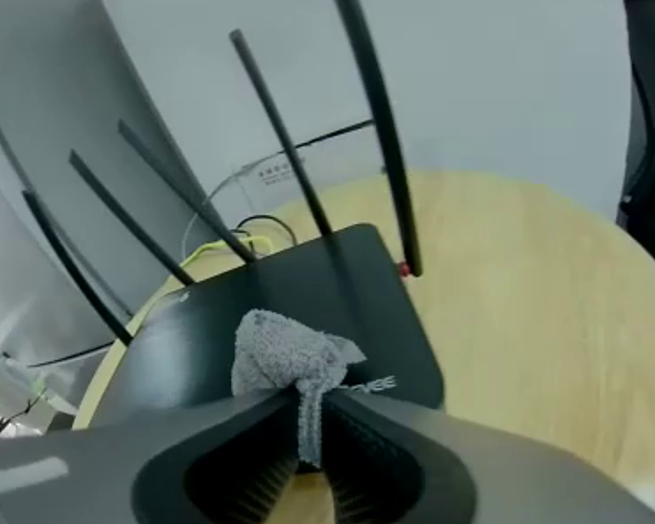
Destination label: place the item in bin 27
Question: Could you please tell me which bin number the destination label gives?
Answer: The label gives bin 27.

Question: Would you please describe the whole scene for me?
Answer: A gripper is holding a grey cloth over a dark router with several antennas. The router sits on a light wooden tabletop with a rounded edge, with cables behind it. A pale panel and grey surfaces are in the background.

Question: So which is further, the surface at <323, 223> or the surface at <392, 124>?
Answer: the surface at <323, 223>

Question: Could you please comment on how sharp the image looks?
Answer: Somewhat soft and slightly blurry.

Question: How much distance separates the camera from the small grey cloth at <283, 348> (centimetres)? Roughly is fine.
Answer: ~11 centimetres

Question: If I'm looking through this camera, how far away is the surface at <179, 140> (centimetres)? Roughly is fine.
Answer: ~47 centimetres

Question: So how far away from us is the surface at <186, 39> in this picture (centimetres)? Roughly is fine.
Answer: ~35 centimetres

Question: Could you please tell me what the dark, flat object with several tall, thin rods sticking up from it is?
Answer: It is a Wi-Fi router with several antennas.

